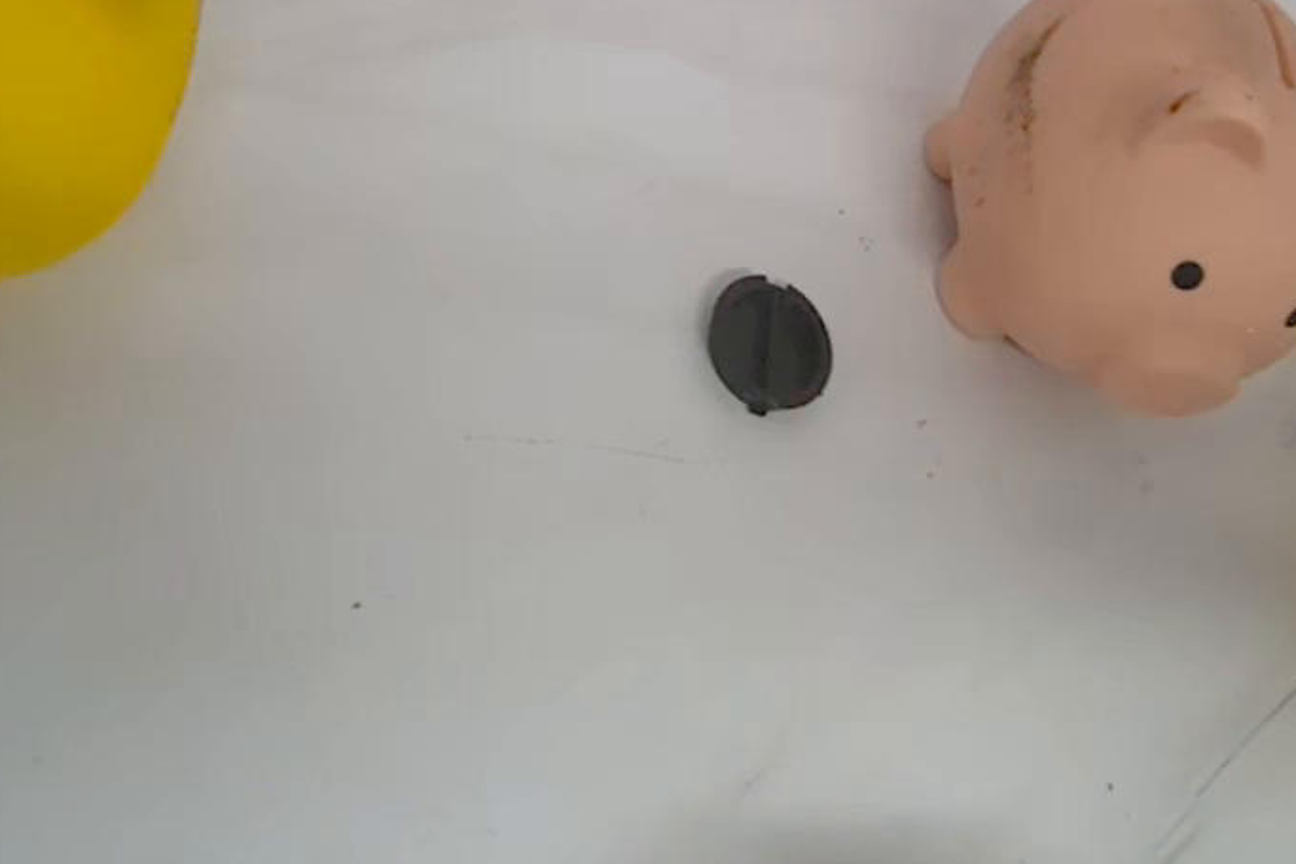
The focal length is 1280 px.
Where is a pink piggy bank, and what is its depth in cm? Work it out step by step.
Pixel: (1139, 152)
Edge pixels: (1000, 30), (1280, 357)
Apparent size = sqrt((1280 - 1000)**2 + (357 - 30)**2) = 430 px
Physical size ~ 10.7 cm
Distance from the camera = focal length * physical size / apparent size = 1280 * 10.7 / 430 = 31.9 cm
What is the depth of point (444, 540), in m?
0.277
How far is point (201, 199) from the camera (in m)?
0.285
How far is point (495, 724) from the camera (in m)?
0.265
